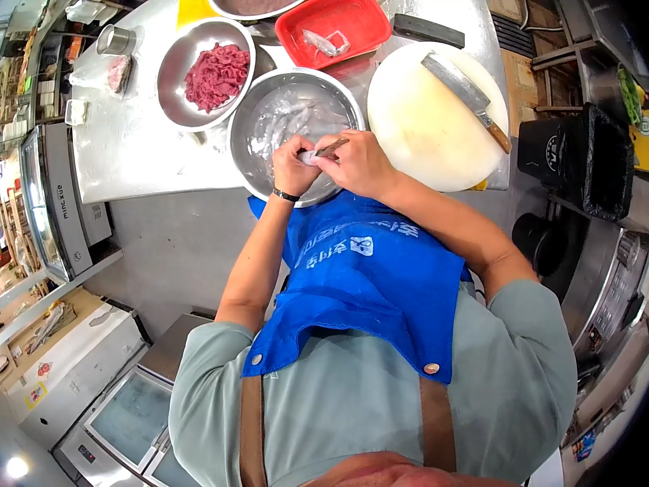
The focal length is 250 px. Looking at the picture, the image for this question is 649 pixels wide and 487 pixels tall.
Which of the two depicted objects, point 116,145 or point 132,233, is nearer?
point 116,145

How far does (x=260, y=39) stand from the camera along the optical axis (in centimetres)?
51.0

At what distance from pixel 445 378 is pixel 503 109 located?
60.5 cm

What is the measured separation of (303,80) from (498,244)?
0.530 m

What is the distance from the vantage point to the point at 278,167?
1.399 ft

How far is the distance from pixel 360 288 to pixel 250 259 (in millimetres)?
246

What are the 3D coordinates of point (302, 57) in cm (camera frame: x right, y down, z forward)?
(-4.4, -45.8, 48.9)

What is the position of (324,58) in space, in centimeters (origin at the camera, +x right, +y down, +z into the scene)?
(1.2, -44.7, 48.6)

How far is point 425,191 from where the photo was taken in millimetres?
336

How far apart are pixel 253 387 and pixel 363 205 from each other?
13.59 inches

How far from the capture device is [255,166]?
1.986 feet

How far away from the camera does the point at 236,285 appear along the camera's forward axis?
0.443 meters

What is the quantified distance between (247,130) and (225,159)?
0.095 m

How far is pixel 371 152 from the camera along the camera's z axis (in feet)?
1.055

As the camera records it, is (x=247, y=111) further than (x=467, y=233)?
Yes

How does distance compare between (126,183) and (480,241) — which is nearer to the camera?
(480,241)

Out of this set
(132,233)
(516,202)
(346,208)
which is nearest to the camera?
(346,208)

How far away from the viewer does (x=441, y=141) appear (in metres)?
0.496

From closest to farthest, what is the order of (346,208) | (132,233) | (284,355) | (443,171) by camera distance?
1. (284,355)
2. (346,208)
3. (443,171)
4. (132,233)

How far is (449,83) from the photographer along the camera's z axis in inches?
17.02

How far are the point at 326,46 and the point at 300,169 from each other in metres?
0.342

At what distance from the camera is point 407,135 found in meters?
0.514

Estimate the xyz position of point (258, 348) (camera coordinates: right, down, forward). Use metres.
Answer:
(-0.074, 0.122, 0.262)
